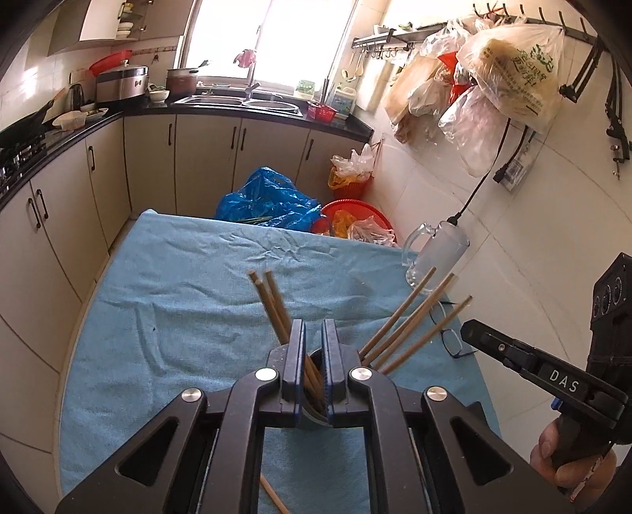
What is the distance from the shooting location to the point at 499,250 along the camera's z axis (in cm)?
49.5

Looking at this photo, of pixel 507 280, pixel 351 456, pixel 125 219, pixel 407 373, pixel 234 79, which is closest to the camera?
pixel 351 456

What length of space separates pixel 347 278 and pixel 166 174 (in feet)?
4.300

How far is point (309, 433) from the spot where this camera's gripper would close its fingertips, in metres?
0.210

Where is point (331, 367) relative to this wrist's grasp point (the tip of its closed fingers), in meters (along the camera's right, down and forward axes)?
(0.006, 0.004, -0.046)

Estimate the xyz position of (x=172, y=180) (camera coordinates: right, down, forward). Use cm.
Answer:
(-85.4, -49.8, 121.8)

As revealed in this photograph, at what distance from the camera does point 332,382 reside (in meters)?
0.075

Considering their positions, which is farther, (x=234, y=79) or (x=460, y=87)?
(x=234, y=79)

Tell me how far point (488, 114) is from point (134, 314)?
2.910 ft

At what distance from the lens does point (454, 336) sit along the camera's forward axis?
43.1cm

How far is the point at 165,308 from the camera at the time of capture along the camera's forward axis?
302mm

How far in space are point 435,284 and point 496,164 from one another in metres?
0.388

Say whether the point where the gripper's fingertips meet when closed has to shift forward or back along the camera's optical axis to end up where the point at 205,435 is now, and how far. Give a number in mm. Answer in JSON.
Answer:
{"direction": "back", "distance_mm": 73}

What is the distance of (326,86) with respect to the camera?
137.8 cm

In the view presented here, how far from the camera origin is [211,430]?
6.1cm

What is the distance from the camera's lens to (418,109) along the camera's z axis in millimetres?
679

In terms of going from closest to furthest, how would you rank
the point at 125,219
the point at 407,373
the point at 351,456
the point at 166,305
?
1. the point at 351,456
2. the point at 166,305
3. the point at 407,373
4. the point at 125,219

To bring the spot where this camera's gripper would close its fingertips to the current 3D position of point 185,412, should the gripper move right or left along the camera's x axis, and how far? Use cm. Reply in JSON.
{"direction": "left", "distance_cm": 3.9}

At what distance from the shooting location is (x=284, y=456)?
0.218m

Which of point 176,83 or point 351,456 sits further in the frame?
point 176,83

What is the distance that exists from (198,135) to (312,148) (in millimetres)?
638

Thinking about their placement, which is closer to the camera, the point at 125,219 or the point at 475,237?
the point at 475,237

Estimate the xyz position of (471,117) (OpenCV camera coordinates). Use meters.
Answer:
(0.416, -0.386, 0.457)

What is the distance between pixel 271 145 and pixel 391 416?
135.3 cm

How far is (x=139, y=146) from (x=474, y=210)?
1615 millimetres

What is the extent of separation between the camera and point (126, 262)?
1.079ft

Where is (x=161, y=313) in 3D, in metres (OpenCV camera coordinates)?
(-0.221, 0.072, 0.296)
